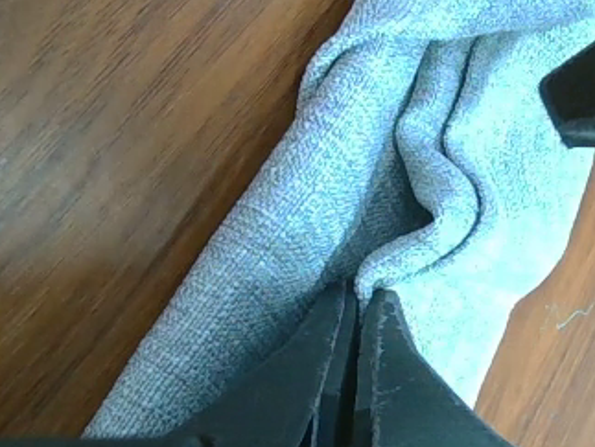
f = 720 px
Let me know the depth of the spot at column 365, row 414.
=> 8.3 cm
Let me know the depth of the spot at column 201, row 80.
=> 12.3 cm
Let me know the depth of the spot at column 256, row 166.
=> 13.6 cm
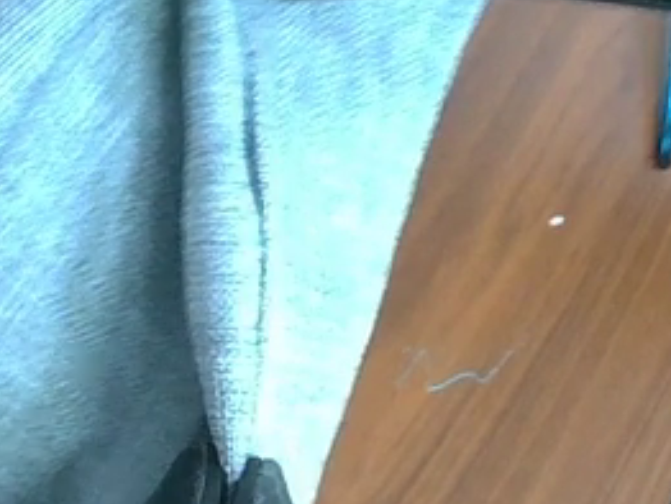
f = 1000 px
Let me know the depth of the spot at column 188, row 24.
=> 15.1 cm
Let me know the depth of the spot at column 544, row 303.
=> 28.1 cm
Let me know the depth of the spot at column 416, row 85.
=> 19.0 cm
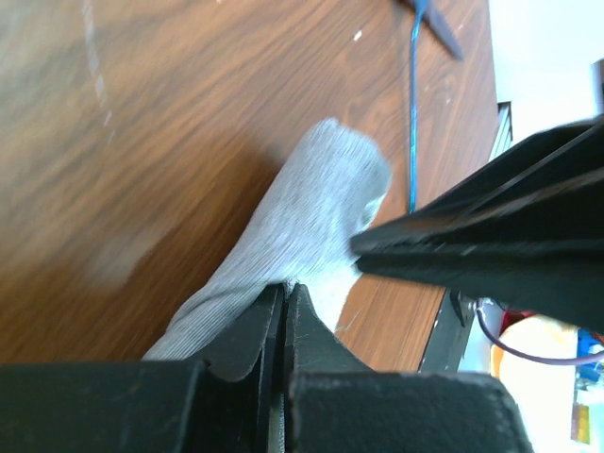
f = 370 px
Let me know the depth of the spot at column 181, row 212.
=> 13.1 cm
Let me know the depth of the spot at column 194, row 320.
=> 11.8 cm
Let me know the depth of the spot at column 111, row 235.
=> 11.2 cm
